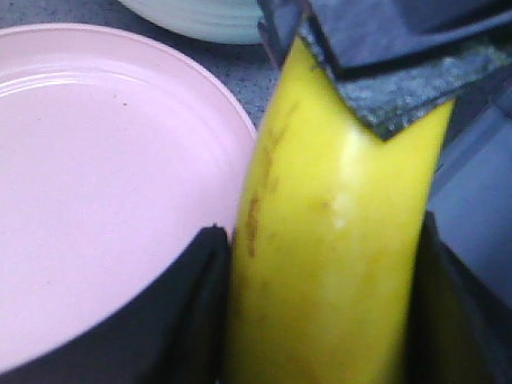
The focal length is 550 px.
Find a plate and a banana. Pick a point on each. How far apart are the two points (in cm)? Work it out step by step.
Plate: pixel (111, 148), depth ~ 28.7 cm
Banana: pixel (331, 212), depth ~ 10.4 cm
Difference in the image plane ~ 11.4 cm
Depth difference = 28.7 - 10.4 = 18.3 cm
Straight-line distance = sqrt(difference in the image plane**2 + depth difference**2) = sqrt(11.4**2 + 18.3**2) = 21.6 cm
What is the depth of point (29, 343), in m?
0.24
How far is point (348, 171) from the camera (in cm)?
10.5
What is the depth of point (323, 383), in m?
0.10
